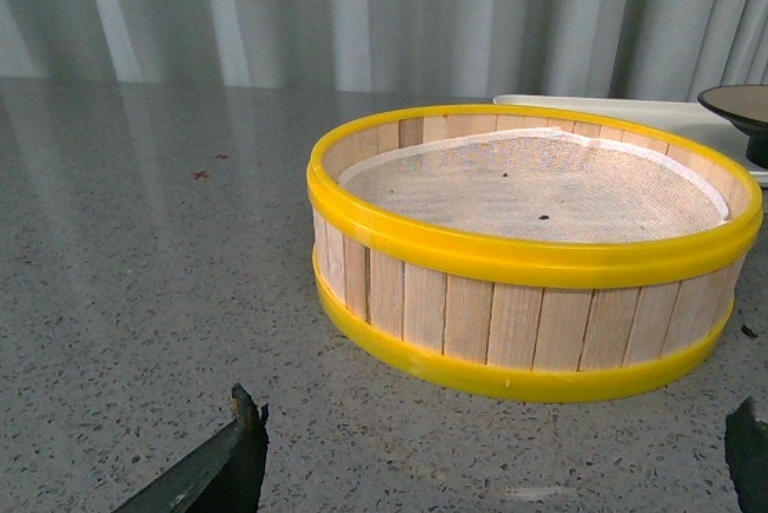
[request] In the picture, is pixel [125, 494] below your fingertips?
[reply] yes
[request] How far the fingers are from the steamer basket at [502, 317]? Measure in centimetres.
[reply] 10.2
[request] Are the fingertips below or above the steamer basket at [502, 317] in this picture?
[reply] below
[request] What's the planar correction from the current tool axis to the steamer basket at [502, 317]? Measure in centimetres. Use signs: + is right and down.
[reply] [1.3, 3.2]
